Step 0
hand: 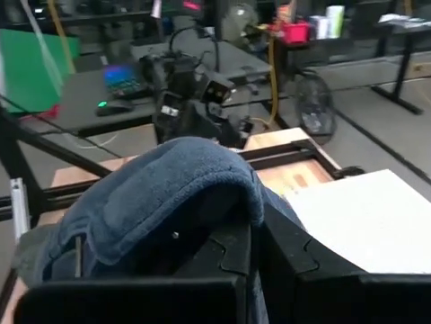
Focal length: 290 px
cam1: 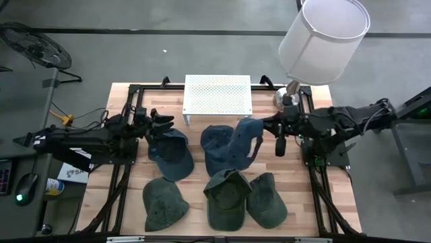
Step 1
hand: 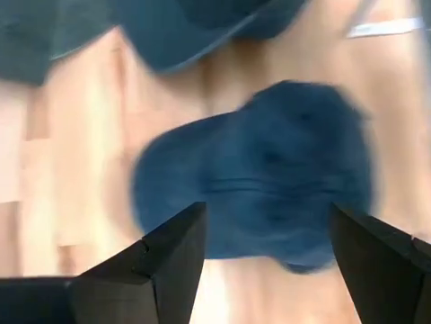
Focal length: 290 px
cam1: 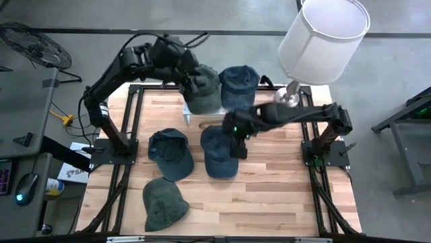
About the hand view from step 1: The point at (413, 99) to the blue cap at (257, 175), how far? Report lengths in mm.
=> ~229 millimetres
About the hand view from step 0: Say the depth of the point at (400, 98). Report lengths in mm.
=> ~2944 millimetres
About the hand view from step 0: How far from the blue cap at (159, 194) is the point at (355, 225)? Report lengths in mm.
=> ~421 millimetres
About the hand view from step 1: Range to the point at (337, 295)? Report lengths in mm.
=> ~315 millimetres
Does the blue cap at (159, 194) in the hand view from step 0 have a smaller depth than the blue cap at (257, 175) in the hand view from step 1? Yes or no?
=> yes
